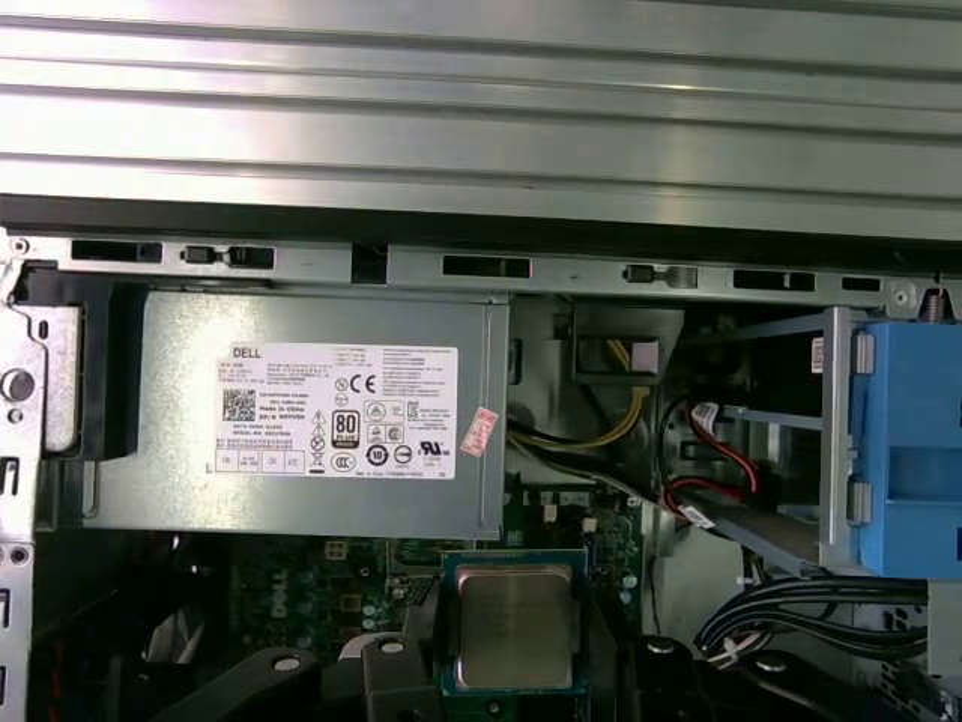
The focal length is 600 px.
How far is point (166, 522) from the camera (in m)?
0.188
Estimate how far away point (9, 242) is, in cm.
17.8
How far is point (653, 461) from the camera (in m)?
0.347
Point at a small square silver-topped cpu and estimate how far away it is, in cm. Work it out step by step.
Pixel: (519, 609)
Opposite edges: (517, 566), (517, 688)
Size in pixels = 688 - 566 = 122 px
Real size ≈ 3.1 cm
Distance from the camera = focal length * real size / size in pixels = 600 * 3.1 / 122 = 15.2 cm
